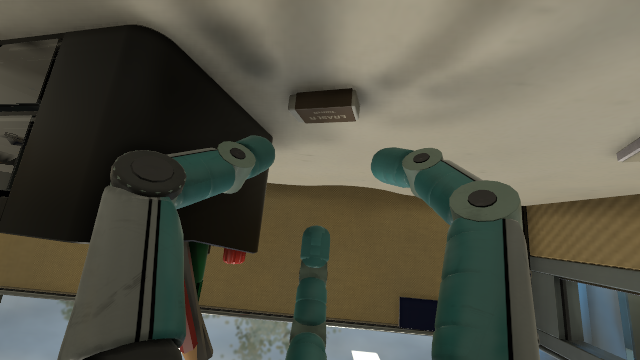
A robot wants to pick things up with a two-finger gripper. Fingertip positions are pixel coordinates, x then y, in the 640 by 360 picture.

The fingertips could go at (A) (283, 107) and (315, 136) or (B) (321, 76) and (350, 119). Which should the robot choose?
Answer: B

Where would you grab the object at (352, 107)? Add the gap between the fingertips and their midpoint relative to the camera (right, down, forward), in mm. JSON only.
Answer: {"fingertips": [[255, 103], [402, 101]], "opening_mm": 89, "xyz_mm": [3, -46, 144]}

